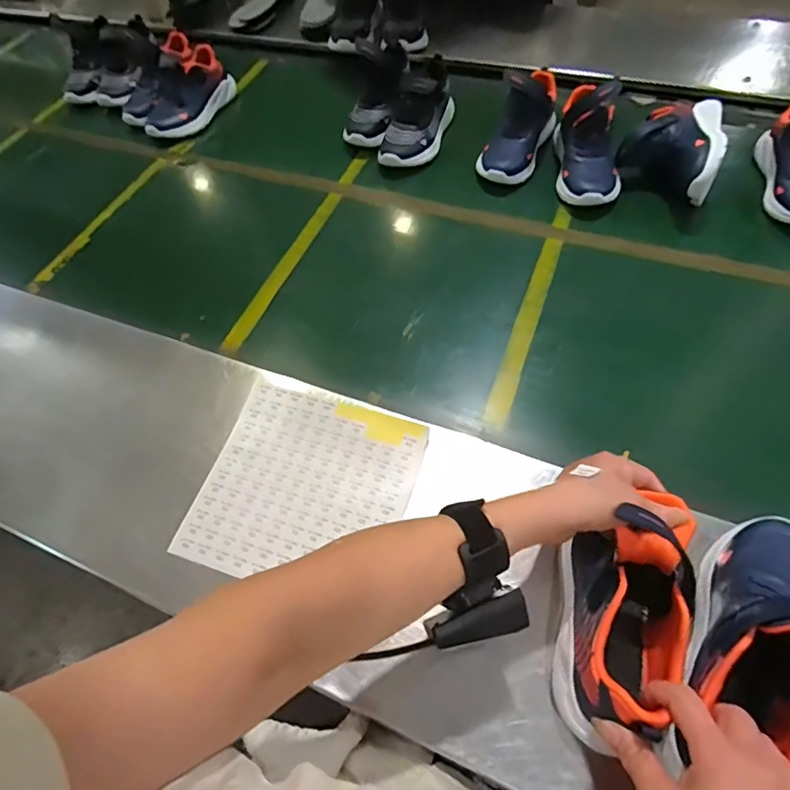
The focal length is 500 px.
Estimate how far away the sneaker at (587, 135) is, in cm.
72.3
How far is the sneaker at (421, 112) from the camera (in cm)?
79.9
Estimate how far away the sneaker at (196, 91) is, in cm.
91.3
